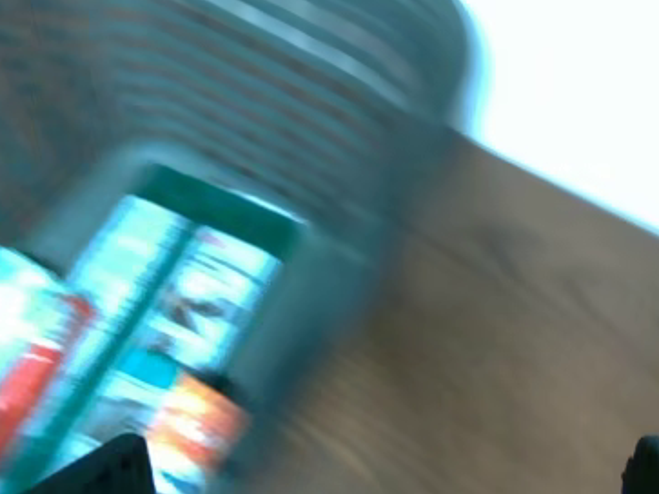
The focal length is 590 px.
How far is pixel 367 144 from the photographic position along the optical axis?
41.7cm

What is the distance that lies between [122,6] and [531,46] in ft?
1.074

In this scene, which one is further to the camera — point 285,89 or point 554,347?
point 554,347

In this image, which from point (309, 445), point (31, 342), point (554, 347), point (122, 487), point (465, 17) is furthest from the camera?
point (554, 347)

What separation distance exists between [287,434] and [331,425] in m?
0.035

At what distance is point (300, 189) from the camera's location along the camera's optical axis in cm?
50.4

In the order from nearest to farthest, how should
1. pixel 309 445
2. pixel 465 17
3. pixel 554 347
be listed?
pixel 465 17 < pixel 309 445 < pixel 554 347

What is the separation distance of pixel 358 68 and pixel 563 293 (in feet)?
1.032

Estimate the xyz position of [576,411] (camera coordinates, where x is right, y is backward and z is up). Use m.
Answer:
(0.216, -0.495, -0.144)

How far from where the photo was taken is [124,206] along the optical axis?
0.507 m

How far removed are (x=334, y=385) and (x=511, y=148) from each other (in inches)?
12.10

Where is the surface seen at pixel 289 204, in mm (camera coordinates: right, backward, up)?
(-33, -516, 37)

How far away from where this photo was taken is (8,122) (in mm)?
418

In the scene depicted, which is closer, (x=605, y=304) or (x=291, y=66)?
(x=291, y=66)

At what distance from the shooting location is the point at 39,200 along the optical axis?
0.476 metres

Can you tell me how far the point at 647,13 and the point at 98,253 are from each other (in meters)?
0.464

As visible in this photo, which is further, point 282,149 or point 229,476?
point 282,149

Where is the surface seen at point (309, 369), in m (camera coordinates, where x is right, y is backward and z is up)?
(-0.016, -0.496, -0.103)

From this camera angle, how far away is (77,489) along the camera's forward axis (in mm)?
80

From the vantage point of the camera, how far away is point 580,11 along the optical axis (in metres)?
0.455

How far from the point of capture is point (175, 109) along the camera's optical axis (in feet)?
1.644

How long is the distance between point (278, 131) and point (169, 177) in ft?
0.398

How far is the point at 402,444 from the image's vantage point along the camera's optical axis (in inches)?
18.63
